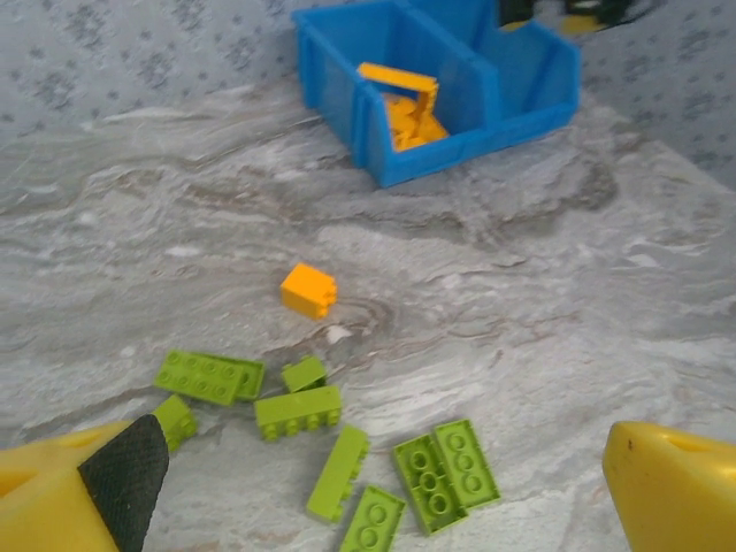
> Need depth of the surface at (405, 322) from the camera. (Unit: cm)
43.1 centimeters
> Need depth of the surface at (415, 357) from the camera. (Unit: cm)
41.0 centimeters
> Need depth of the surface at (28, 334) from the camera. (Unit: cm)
38.1 centimeters
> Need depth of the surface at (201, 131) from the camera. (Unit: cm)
56.5 centimeters
